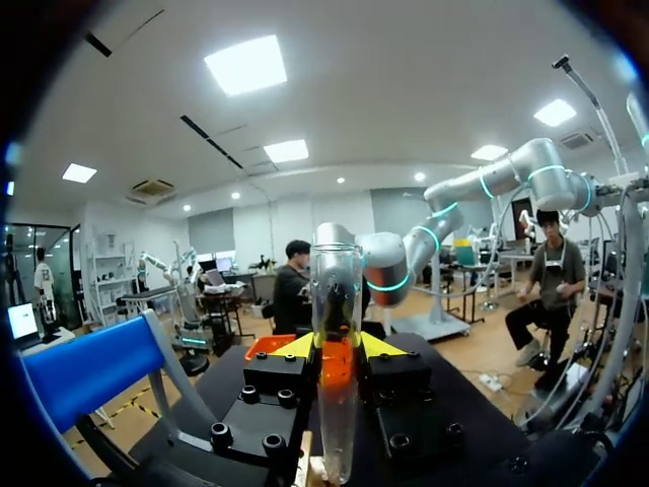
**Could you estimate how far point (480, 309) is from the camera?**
2.58 m

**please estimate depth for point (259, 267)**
4.36 m

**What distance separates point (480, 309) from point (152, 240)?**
6.82 m

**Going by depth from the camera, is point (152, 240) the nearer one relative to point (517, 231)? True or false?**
true

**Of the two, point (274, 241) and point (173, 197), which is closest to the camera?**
point (173, 197)

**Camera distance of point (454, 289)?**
3.97 m

